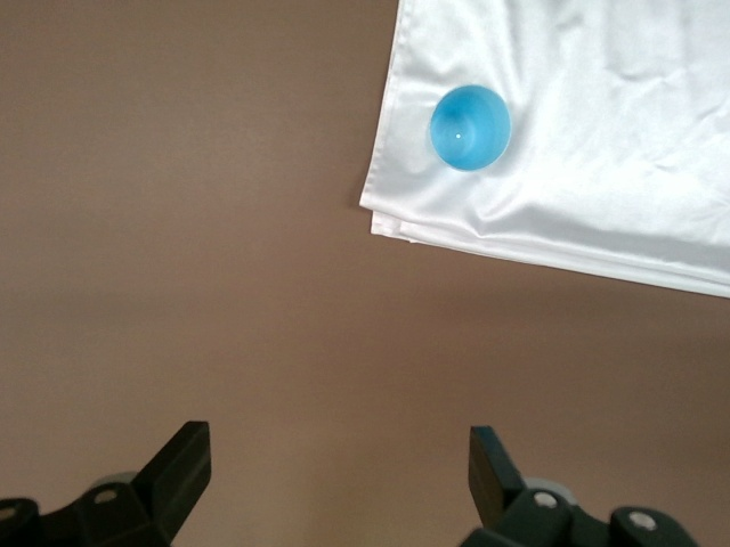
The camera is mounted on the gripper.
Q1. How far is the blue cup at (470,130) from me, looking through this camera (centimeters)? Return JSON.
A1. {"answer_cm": 41.8}

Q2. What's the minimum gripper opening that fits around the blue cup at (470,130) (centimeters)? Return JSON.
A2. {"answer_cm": 7.3}

